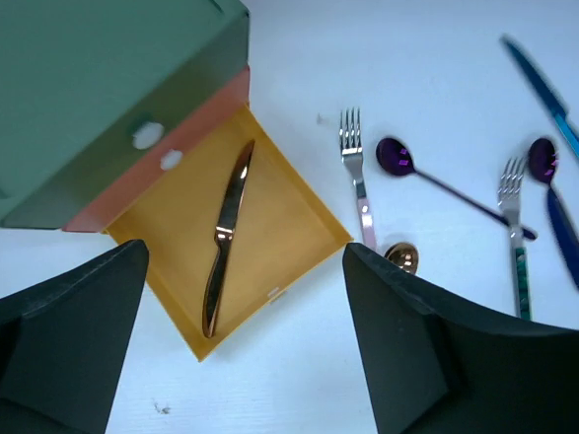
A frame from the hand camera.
Left or right of the gripper: the copper knife @ column 225, row 229?
Left
Is the slim dark utensil @ column 542, row 155 left or right of the robot hand?
Right
Tool tip moves 9.8 inches along its heading. Still short of the copper knife @ column 225, row 229 afterwards?
No
How much space is there between your fingertips and the yellow drawer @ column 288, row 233? (in inches)
10.9 inches
how far forward along the tool axis is the slim dark utensil @ column 542, row 155 relative to the finger tips
(in inches)
9.0 inches
